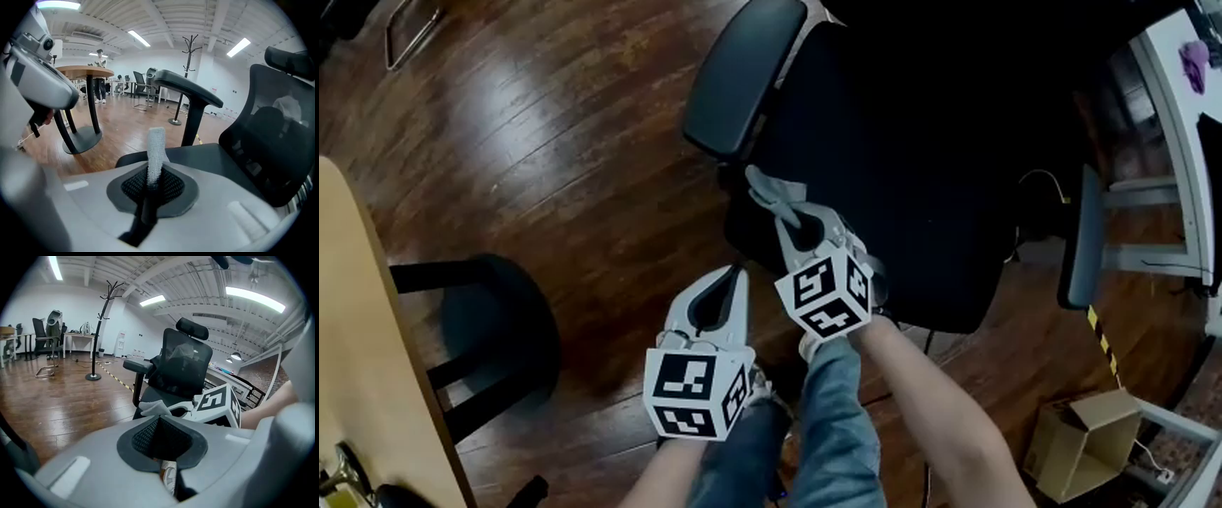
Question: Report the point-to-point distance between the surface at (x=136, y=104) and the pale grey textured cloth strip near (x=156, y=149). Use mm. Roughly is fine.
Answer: 2480 millimetres

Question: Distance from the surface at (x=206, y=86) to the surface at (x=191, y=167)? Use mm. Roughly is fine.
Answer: 3563 millimetres

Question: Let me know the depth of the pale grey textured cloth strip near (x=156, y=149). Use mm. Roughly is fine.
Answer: 90 millimetres

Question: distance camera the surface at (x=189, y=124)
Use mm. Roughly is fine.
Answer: 228 millimetres

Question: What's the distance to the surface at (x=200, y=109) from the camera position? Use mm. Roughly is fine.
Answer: 204 millimetres

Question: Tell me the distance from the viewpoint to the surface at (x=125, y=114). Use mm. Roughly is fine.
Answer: 1616 millimetres

